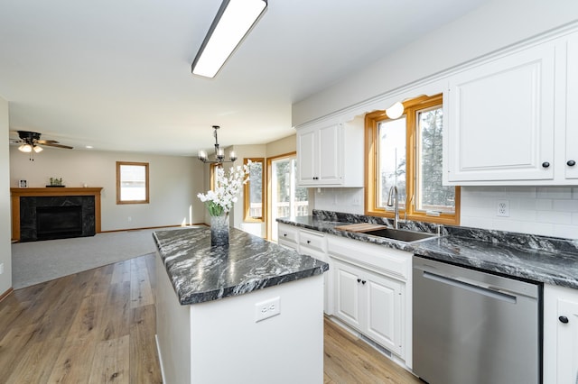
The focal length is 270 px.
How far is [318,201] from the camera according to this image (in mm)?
3631

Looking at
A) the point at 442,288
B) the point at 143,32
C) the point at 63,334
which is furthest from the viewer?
the point at 63,334

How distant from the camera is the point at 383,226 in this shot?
2.60 meters

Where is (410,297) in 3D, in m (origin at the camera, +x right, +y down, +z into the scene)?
(0.84, 0.73, 1.83)

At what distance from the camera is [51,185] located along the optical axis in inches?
273

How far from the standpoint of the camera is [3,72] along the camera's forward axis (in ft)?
8.29

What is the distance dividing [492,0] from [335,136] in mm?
1582

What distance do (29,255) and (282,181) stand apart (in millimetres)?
5259

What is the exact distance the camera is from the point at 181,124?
4.66 metres

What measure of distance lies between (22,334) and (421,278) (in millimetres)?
3498

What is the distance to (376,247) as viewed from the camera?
2062mm

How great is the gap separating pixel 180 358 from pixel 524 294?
1672mm

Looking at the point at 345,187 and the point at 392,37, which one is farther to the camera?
the point at 345,187

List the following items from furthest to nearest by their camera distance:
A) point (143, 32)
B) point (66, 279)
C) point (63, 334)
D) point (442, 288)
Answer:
point (66, 279)
point (63, 334)
point (143, 32)
point (442, 288)

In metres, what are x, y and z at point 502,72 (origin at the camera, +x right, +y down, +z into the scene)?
(1.29, -0.72, 1.61)

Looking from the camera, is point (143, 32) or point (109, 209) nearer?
point (143, 32)

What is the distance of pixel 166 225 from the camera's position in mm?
8703

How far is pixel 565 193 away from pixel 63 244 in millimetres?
8383

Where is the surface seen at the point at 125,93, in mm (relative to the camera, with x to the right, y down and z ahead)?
(-1925, -1161, 3121)

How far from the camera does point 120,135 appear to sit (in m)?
5.52

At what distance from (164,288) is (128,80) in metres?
2.21

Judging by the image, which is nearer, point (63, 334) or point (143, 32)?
point (143, 32)

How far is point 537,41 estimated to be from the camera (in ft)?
4.85
